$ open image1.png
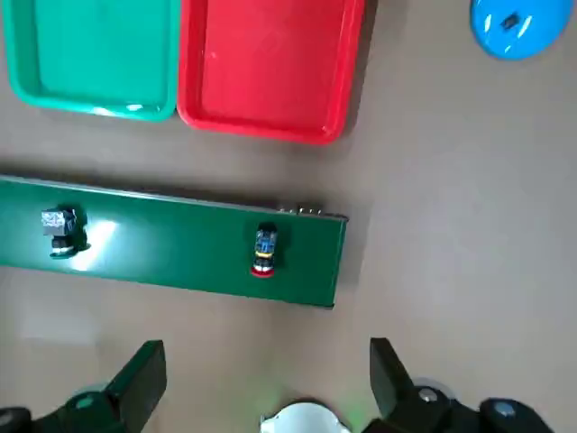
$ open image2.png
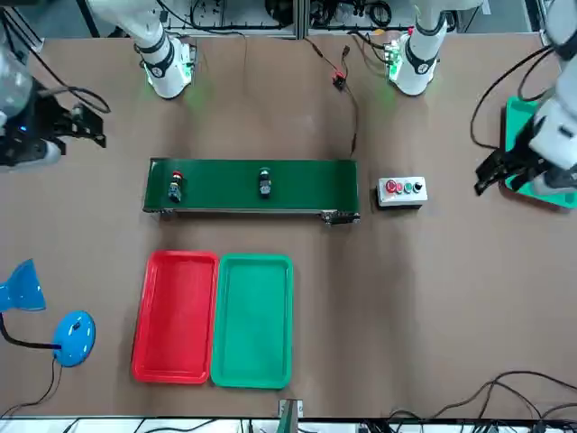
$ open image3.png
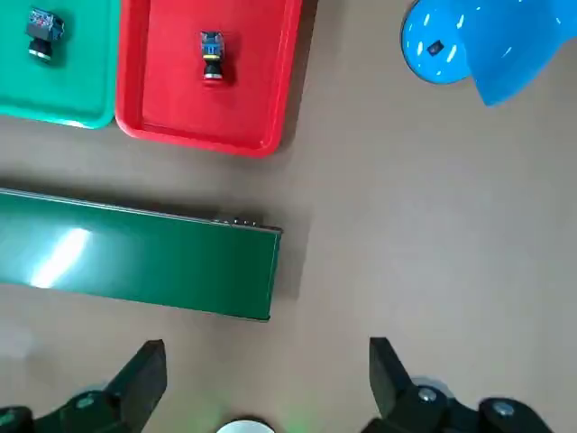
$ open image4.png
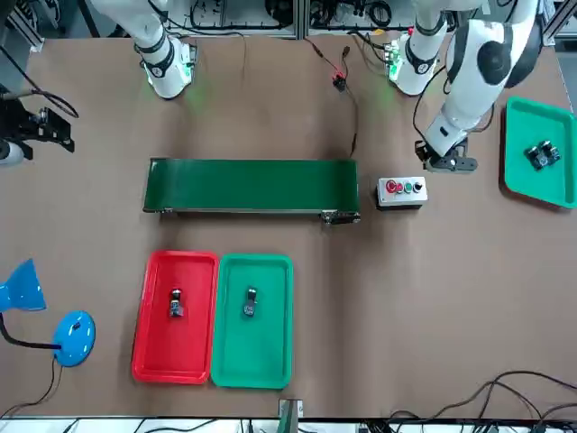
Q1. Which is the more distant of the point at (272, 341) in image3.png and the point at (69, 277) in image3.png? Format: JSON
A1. {"estimate": "point at (272, 341) in image3.png"}

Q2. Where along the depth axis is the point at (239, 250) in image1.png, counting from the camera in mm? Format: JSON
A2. {"estimate_mm": 564}

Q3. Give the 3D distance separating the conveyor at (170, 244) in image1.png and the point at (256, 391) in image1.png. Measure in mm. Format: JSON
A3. {"estimate_mm": 375}

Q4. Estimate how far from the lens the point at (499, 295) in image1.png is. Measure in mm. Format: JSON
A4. {"estimate_mm": 645}

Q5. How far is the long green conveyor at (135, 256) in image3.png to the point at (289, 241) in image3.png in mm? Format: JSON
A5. {"estimate_mm": 256}

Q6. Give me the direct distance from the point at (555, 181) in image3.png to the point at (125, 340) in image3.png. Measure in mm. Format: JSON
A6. {"estimate_mm": 836}

